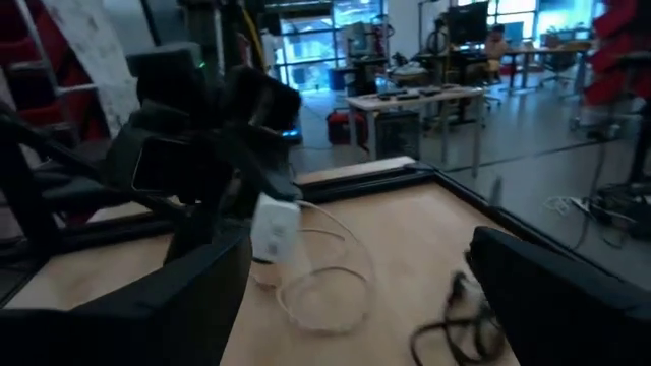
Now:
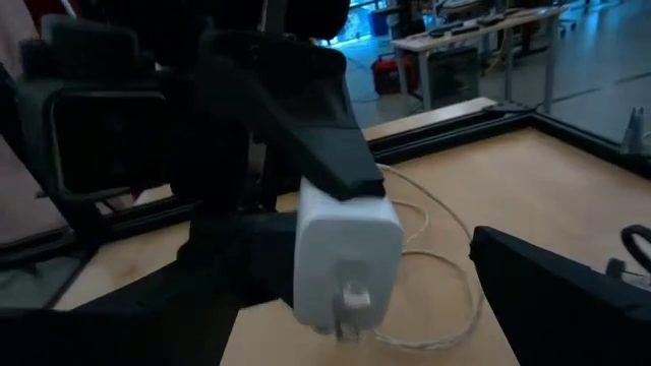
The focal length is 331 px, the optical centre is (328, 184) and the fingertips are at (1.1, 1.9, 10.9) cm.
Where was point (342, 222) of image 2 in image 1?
[276, 207]
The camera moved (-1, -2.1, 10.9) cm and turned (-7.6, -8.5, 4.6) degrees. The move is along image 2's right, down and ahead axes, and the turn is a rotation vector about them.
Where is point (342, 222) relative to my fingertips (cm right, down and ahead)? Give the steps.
In image 1: (276, 207)
Lens distortion: small
With the camera's turn undone = (276, 207) rotated by (7.6, 8.5, -4.6) degrees = (326, 165)
Disparity in y = 165 − 222 = -57 px
Pixels from centre = 165 − 184 = -19 px
Depth = (focal length × move down − pixels from centre × move ahead) ÷ disparity = (331 × (-2.1) − (-19) × 10.9) ÷ (-57) = (-695.1 − (-207.1)) ÷ (-57) = -488 ÷ (-57) = 8.6 cm
Right of the camera = (x − centre x) × depth ÷ focal length = (342 − 328) × 8.6 ÷ 331 = 0.4 cm
Down from the camera = (y − centre y) × depth ÷ focal length = (222 − 184) × 8.6 ÷ 331 = 1.0 cm
Offset = (right, down, depth) − fingertips = (0.4, 1.0, 8.6) − (1.1, 1.9, 10.9) = (-0.7, -0.9, -2.3) cm
Between the fingers? maybe
